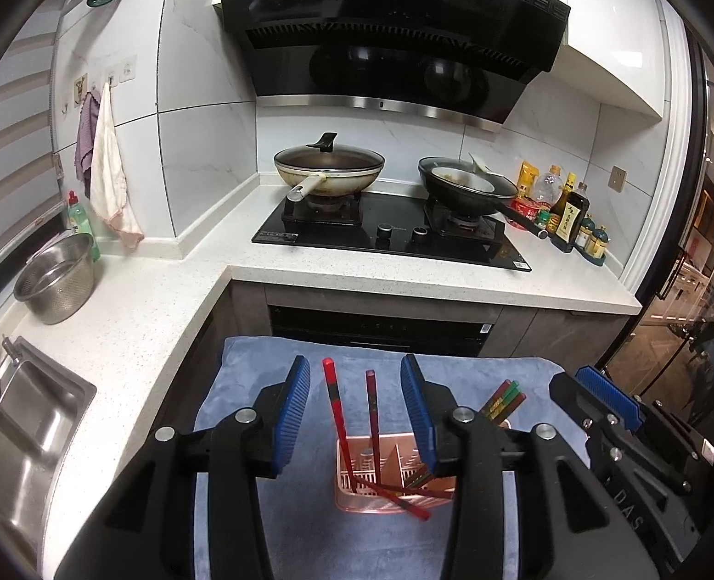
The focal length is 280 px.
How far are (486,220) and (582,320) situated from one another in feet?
1.488

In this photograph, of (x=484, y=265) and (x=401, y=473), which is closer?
(x=401, y=473)

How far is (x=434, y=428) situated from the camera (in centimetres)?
7.5

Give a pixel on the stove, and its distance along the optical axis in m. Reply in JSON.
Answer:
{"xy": [390, 232], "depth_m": 0.699}

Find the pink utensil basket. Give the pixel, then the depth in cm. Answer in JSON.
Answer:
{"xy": [353, 499], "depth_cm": 21.8}

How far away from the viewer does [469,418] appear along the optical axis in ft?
0.243

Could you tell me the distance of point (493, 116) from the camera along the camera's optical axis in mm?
765

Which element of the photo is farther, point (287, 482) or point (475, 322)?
point (475, 322)

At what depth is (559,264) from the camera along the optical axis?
2.462ft

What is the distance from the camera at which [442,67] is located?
0.632m

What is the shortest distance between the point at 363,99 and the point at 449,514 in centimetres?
107.5

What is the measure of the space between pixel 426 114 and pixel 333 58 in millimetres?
370

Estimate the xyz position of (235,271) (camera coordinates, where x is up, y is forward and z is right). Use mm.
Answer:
(41, 596, -275)

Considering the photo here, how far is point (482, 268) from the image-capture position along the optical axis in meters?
0.667

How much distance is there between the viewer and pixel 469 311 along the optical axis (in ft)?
2.147

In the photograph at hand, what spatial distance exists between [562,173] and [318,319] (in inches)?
46.43

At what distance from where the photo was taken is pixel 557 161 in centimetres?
89.2

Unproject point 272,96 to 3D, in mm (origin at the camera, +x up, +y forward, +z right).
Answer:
(672, 779, -289)

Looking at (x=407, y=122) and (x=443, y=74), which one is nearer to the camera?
(x=443, y=74)
